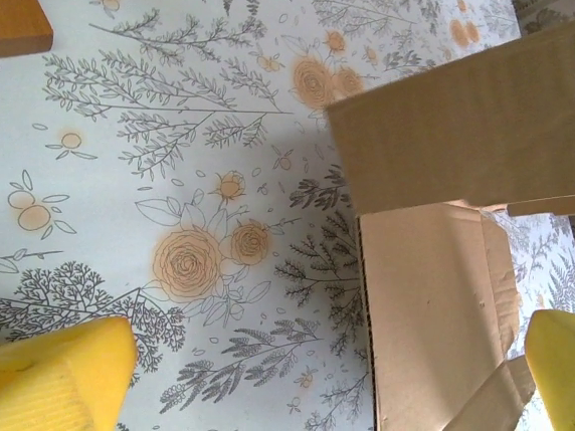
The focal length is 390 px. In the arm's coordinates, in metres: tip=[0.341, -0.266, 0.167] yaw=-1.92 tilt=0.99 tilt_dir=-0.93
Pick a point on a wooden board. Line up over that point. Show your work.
Wooden board: at (24, 31)
Going straight down, the gripper lands at: (144, 327)
Error right in the picture ≈ -0.078 m
Error up in the picture ≈ 0.131 m
Picture right, in the arm's axes = (cos(yaw), sin(yaw)) = (cos(-1.92), sin(-1.92)) = (-0.342, -0.940)
Picture up, in the arm's axes = (-sin(yaw), cos(yaw)) = (0.940, -0.342)
Move = error right × picture right + error up × picture up = -0.078 × (-0.342, -0.940) + 0.131 × (0.940, -0.342) = (0.150, 0.029) m
Target = tip + move = (0.341, -0.266) + (0.150, 0.029) = (0.491, -0.237) m
Distance to move = √(0.150² + 0.029²) = 0.153 m
Lined up already (within 0.02 m)? 0.153 ≥ 0.02, so no
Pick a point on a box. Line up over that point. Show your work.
Box: at (527, 124)
Going straight down, the gripper lands at: (144, 327)
Error right in the picture ≈ 0.066 m
Error up in the picture ≈ 0.065 m
Picture right, in the arm's axes = (cos(yaw), sin(yaw)) = (cos(-1.92), sin(-1.92)) = (-0.342, -0.940)
Picture up, in the arm's axes = (-sin(yaw), cos(yaw)) = (0.940, -0.342)
Move = error right × picture right + error up × picture up = 0.066 × (-0.342, -0.940) + 0.065 × (0.940, -0.342) = (0.039, -0.084) m
Target = tip + move = (0.341, -0.266) + (0.039, -0.084) = (0.380, -0.350) m
Distance to move = √(0.039² + (-0.084)²) = 0.093 m
Lined up already (within 0.02 m)? 0.093 ≥ 0.02, so no
